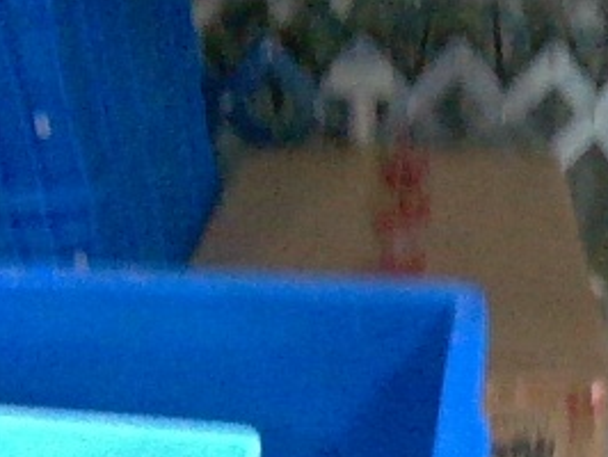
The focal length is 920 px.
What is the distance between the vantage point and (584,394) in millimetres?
715

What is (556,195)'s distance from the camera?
97.9cm

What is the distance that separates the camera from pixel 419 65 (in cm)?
110.3

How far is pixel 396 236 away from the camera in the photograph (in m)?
0.919

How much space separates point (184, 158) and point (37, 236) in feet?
0.779

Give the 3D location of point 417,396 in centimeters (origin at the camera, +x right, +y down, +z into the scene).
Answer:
(6.3, 9.5, 51.3)

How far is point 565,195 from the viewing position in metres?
0.974

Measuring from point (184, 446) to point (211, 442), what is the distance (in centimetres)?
1.6

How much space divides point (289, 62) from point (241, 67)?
5.9 cm

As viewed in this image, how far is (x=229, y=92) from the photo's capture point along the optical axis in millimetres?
1162

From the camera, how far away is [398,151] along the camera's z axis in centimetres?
107.9

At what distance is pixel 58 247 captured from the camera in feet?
2.315

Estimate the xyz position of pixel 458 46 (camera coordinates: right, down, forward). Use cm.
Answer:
(18.2, -21.4, 108.4)

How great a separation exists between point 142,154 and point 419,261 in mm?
267

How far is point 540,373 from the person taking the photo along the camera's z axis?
2.365 feet

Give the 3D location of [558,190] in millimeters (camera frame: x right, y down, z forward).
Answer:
(278, -42, 983)

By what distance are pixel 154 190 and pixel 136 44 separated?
121 mm
